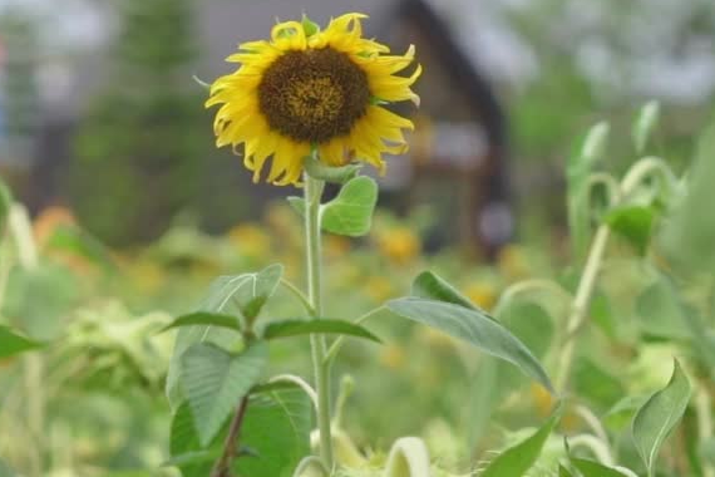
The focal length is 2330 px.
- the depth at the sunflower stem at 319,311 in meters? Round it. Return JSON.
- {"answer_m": 2.0}
